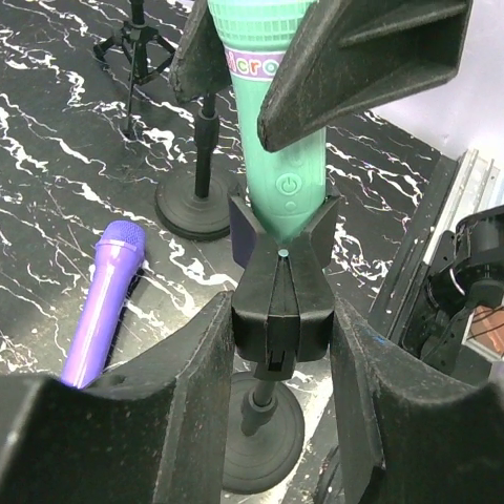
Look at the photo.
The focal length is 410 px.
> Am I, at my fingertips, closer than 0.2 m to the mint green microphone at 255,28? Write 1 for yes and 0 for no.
1
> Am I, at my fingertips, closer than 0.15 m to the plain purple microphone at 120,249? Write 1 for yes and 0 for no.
0
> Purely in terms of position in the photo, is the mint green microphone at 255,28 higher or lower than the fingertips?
higher
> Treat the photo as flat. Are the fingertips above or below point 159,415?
above
